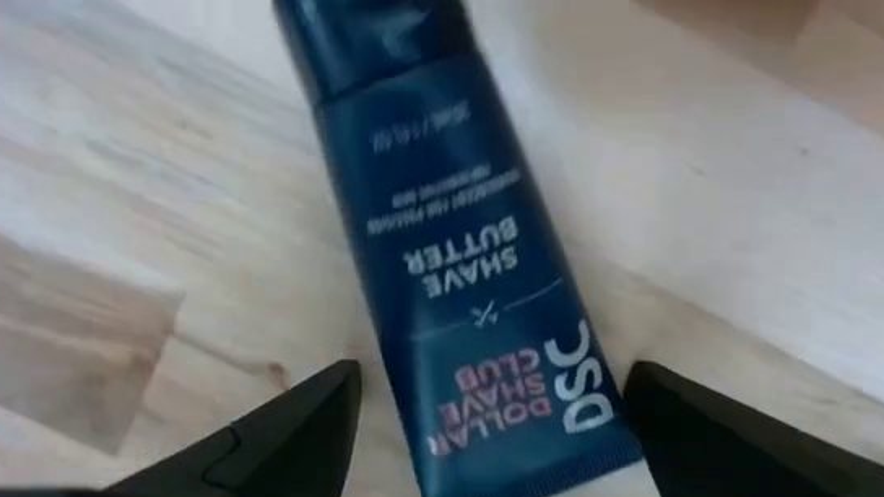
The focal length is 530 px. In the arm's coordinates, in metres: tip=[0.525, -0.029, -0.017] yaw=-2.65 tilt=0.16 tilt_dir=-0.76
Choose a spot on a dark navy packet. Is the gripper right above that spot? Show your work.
Dark navy packet: pixel (506, 395)
Where the gripper would land: (497, 384)
Error right in the image ~ 0.000 m
Error up in the image ~ 0.008 m (measured in the arm's xy plane; from this camera angle, the point appears below the landing spot)
Image right, in the arm's axes = (cos(yaw), sin(yaw)) = (cos(-2.65), sin(-2.65)) = (-0.882, -0.472)
Image up, in the arm's axes = (-sin(yaw), cos(yaw)) = (0.472, -0.882)
Move = error right * image right + error up * image up = 0.000 * (-0.882, -0.472) + 0.008 * (0.472, -0.882) = (0.004, -0.007) m
New position = tip + move = (0.525, -0.029) + (0.004, -0.007) = (0.529, -0.036) m
Length of the move = sqrt(0.004**2 + (-0.007)**2) = 0.008 m
Lined up (within 0.02 m)? 0.008 < 0.02, so yes
